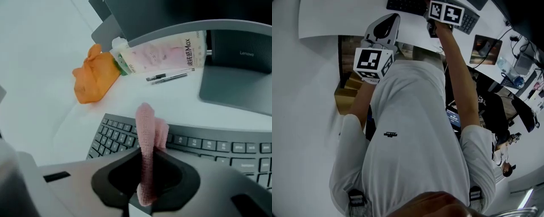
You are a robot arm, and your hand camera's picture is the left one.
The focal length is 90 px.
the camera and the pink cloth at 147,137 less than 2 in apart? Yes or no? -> no
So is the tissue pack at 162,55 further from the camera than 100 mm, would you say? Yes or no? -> yes
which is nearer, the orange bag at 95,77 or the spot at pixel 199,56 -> the spot at pixel 199,56
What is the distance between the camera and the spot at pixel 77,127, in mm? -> roughly 340 mm
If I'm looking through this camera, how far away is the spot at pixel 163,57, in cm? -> roughly 22.1 cm
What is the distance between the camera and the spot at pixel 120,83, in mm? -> roughly 353 mm
